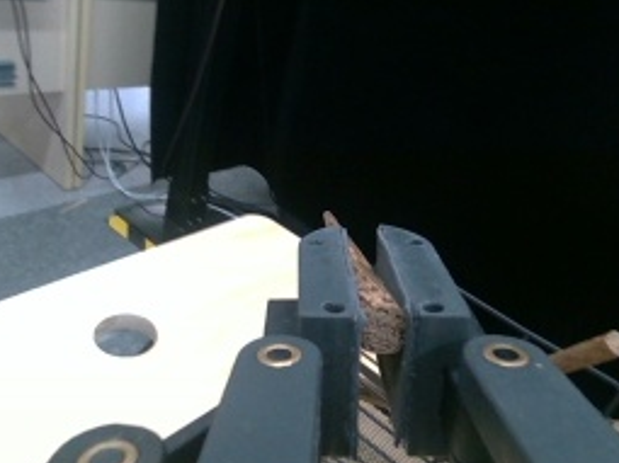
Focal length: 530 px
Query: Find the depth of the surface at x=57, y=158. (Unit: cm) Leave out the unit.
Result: 163.5
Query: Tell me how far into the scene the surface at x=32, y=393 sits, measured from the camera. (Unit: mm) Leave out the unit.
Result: 352
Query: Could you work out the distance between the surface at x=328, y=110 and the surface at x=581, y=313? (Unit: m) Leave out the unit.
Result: 0.787
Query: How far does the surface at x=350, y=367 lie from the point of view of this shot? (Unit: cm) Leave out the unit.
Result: 7.8
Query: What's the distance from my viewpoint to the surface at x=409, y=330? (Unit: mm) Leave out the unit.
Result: 81
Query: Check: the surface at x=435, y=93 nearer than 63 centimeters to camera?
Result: Nope.
